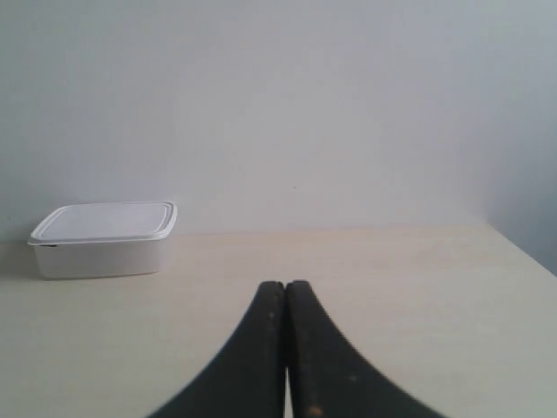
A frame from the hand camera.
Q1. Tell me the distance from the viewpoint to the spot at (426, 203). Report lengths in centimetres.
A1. 71.6

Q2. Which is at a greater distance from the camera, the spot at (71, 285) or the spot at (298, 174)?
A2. spot at (298, 174)

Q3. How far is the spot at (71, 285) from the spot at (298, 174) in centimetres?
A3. 35.0

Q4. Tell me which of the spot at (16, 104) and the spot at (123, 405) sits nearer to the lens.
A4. spot at (123, 405)

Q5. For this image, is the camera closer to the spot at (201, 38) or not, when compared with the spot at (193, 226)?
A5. Yep

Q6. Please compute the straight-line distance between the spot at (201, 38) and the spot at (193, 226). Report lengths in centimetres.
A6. 28.5

